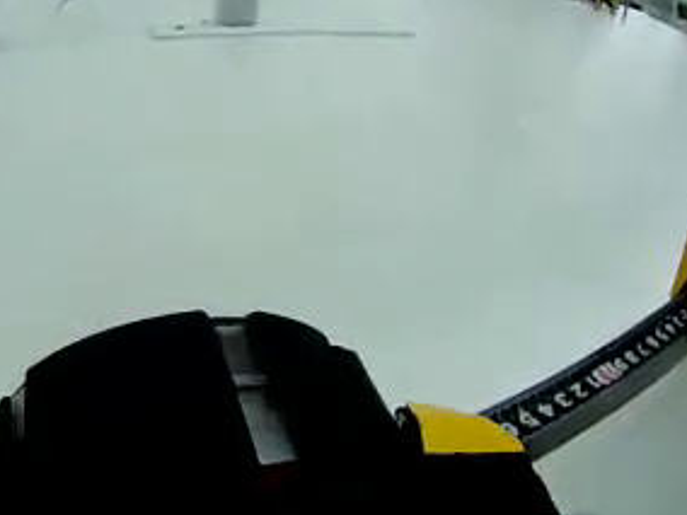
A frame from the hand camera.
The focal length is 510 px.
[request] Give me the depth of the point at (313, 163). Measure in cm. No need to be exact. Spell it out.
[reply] thirty centimetres
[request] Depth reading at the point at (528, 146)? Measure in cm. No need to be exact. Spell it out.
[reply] thirty-seven centimetres
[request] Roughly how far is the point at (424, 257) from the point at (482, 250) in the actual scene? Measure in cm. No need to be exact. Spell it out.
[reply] four centimetres
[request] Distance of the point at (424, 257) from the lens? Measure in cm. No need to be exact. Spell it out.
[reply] twenty-five centimetres
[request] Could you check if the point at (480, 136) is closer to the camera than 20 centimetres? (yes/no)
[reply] no
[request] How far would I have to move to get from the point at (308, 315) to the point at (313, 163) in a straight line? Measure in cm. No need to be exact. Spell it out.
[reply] twelve centimetres
